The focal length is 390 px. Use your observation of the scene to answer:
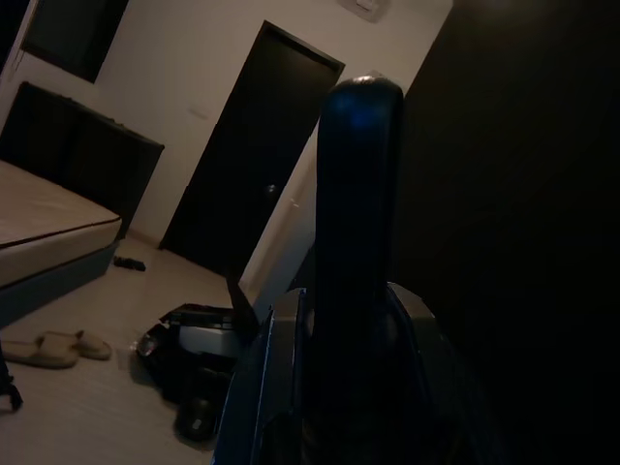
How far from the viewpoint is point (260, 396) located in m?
0.07

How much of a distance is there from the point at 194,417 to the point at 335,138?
1.41 metres

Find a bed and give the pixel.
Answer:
[48,227]

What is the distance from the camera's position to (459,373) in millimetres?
72

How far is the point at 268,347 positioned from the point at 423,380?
0.03m

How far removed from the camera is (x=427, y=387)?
69mm

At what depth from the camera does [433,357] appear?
0.07m

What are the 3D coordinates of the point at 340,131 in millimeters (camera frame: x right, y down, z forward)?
(6, -18, 76)

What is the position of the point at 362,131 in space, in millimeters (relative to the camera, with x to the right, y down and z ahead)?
(10, -18, 75)

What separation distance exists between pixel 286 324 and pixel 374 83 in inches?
2.10

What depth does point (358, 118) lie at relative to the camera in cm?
7.5

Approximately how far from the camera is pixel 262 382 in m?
0.07

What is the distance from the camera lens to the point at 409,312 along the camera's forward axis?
0.09 m

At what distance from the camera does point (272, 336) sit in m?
0.08
